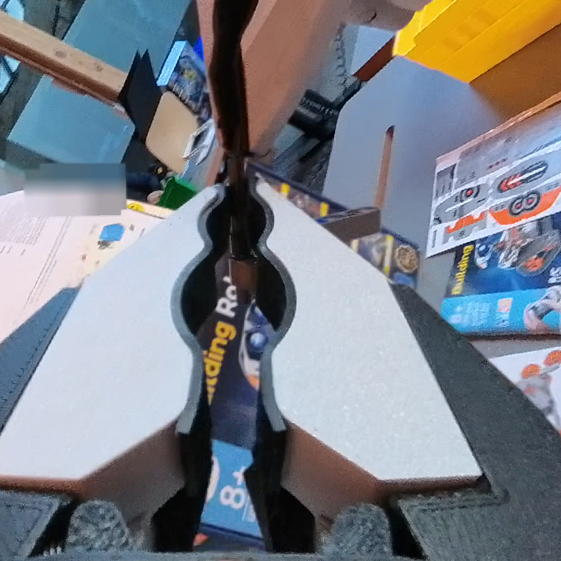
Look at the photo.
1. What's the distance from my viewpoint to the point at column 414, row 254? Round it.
About 23 inches.
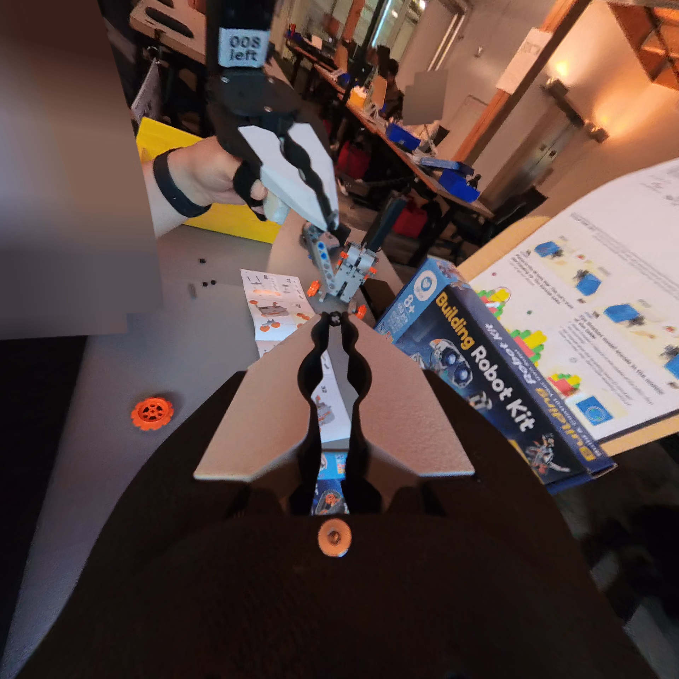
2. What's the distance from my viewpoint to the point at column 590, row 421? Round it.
About 14 inches.
